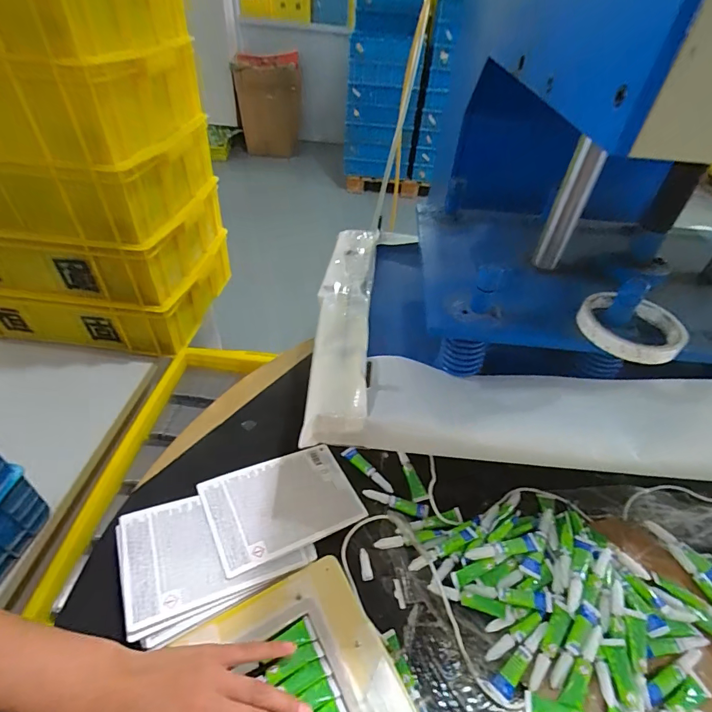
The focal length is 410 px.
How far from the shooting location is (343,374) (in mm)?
428

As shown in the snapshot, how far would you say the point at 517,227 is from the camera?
1.858 ft

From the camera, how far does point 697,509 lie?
0.513 m

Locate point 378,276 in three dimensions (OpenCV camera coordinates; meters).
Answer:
(0.035, -0.122, 0.618)

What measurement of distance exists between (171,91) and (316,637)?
2.927 feet

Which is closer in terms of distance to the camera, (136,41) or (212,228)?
(136,41)

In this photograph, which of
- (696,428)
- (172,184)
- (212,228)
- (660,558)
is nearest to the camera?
(696,428)

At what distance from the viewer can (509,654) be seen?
0.386 m

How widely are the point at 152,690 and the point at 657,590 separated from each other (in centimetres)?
47.7

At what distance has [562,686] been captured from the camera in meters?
0.369

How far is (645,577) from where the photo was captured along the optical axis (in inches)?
16.92

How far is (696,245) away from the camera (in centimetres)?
56.1

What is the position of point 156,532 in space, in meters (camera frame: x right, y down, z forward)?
(-0.206, 0.182, 0.419)

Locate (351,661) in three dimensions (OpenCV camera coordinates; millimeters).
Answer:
(-4, 266, 353)

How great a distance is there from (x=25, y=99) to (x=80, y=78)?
94mm

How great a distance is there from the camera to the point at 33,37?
1.765 ft

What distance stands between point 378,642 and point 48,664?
25.5 cm

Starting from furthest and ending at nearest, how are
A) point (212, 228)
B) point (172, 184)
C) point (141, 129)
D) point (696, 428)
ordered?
point (212, 228)
point (172, 184)
point (141, 129)
point (696, 428)

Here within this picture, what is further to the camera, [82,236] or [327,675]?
[82,236]

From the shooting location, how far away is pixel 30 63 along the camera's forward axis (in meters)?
0.556

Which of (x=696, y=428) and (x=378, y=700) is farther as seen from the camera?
(x=696, y=428)

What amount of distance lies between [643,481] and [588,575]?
0.629 feet

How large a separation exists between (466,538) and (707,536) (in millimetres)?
302
